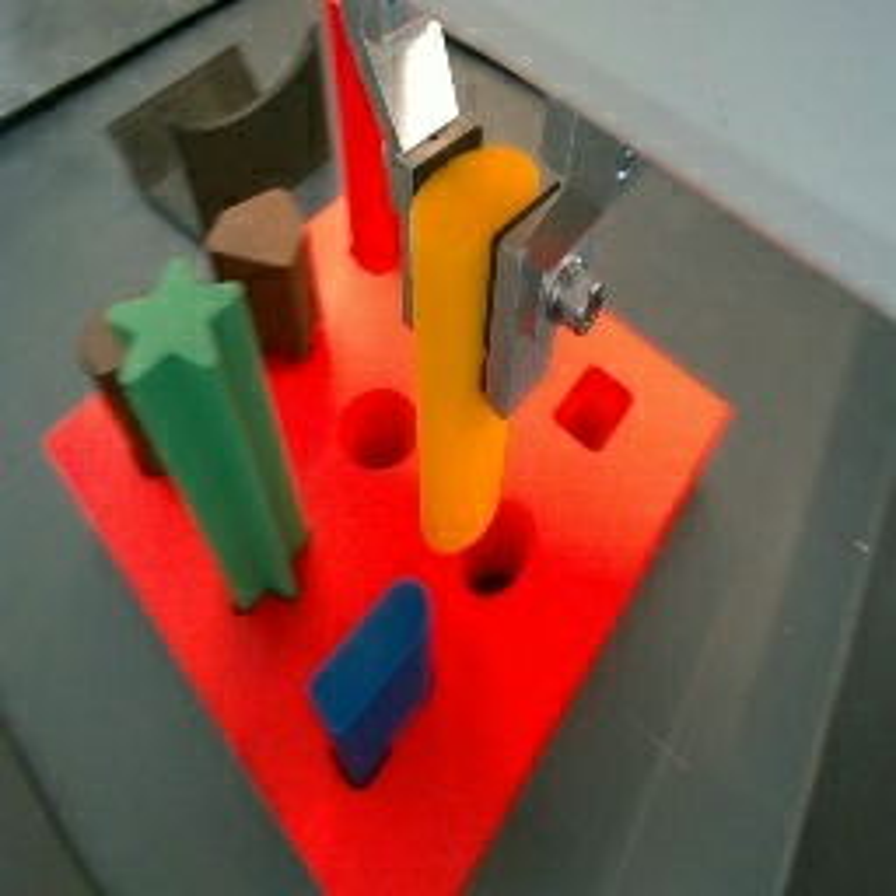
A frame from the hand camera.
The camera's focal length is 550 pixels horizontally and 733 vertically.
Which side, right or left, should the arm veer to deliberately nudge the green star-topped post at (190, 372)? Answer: left
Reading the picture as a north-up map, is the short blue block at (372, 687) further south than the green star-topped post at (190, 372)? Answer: yes
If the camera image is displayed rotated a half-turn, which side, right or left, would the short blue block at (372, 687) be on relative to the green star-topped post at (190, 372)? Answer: left
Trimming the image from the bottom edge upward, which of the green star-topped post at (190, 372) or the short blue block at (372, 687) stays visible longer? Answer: the green star-topped post
